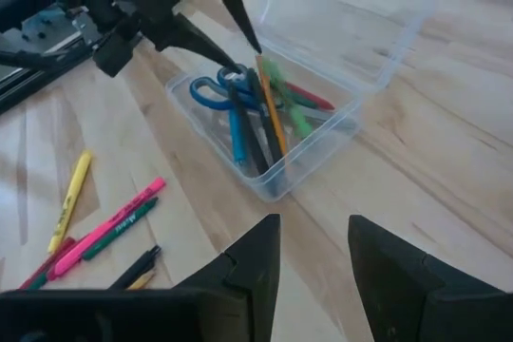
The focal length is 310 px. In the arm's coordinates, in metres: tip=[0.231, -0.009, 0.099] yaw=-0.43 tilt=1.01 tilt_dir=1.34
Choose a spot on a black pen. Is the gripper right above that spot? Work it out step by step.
Black pen: pixel (250, 137)
Going straight down, the gripper lands at: (356, 303)
Error right in the picture ≈ -0.081 m
Error up in the picture ≈ 0.155 m
Picture right, in the arm's axes = (cos(yaw), sin(yaw)) = (cos(-0.43), sin(-0.43)) = (0.909, -0.417)
Picture up, in the arm's axes = (-sin(yaw), cos(yaw)) = (0.417, 0.909)
Move = error right × picture right + error up × picture up = -0.081 × (0.909, -0.417) + 0.155 × (0.417, 0.909) = (-0.009, 0.175) m
New position = tip + move = (0.231, -0.009) + (-0.009, 0.175) = (0.222, 0.166) m
Length of the move = √((-0.009)² + 0.175²) = 0.175 m
Lined up (within 0.02 m)? 0.175 ≥ 0.02, so no
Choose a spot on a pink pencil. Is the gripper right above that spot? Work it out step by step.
Pink pencil: pixel (66, 262)
Going straight down, the gripper lands at: (356, 303)
Error right in the picture ≈ -0.268 m
Error up in the picture ≈ 0.053 m
Picture right, in the arm's axes = (cos(yaw), sin(yaw)) = (cos(-0.43), sin(-0.43)) = (0.909, -0.417)
Picture up, in the arm's axes = (-sin(yaw), cos(yaw)) = (0.417, 0.909)
Move = error right × picture right + error up × picture up = -0.268 × (0.909, -0.417) + 0.053 × (0.417, 0.909) = (-0.222, 0.160) m
New position = tip + move = (0.231, -0.009) + (-0.222, 0.160) = (0.009, 0.151) m
Length of the move = √((-0.222)² + 0.160²) = 0.274 m
Lined up (within 0.02 m)? 0.274 ≥ 0.02, so no
